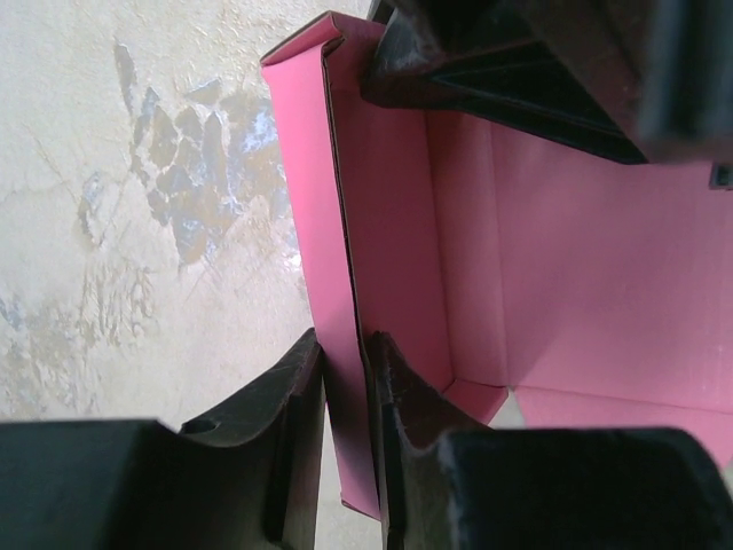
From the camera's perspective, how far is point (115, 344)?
0.975 feet

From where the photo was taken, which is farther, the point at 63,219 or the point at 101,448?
the point at 63,219

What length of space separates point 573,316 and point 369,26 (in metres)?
0.114

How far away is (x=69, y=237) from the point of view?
28.6cm

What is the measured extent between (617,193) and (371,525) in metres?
0.207

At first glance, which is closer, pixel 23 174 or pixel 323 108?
pixel 323 108

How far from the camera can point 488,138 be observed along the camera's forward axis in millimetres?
149

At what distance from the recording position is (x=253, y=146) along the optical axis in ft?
0.678

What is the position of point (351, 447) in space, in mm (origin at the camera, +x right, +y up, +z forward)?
(-6, -46, 122)

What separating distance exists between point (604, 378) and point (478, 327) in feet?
0.154

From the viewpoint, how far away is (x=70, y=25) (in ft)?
0.769

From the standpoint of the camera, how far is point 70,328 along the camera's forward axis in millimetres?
315

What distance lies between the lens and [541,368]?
0.167 metres

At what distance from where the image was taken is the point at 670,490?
0.031 m

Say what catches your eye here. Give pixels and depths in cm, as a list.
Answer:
- paper box (401, 229): 14.3 cm

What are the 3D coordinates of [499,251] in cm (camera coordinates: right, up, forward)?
(4.5, 1.0, 16.0)

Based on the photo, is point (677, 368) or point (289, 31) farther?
point (289, 31)

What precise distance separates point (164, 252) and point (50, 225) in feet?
0.340
